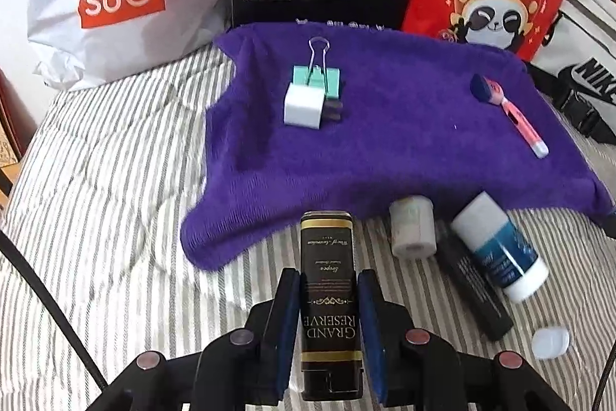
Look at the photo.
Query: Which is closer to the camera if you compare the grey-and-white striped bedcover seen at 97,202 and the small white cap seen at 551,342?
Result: small white cap
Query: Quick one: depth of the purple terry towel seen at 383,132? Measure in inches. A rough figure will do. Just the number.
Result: 10
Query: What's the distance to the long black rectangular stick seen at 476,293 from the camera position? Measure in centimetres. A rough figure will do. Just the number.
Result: 18
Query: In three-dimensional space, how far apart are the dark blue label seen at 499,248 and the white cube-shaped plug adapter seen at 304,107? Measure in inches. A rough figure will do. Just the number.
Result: 7
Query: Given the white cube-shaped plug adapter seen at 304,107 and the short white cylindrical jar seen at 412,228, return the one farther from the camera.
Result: white cube-shaped plug adapter
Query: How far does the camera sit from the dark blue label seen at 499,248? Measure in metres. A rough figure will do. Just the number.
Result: 0.18
